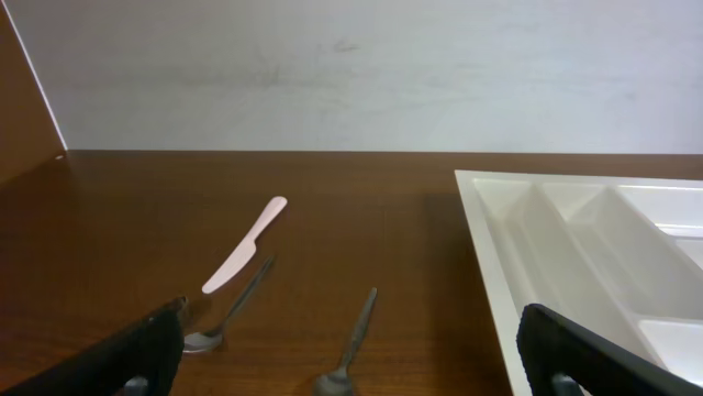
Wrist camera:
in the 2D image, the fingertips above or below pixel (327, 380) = above
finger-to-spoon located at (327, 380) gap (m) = 0.19
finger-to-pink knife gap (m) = 0.31
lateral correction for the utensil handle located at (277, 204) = left
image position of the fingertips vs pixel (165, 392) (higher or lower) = higher
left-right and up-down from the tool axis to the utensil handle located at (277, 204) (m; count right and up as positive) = -0.10, -0.14
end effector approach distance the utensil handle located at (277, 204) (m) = 0.34
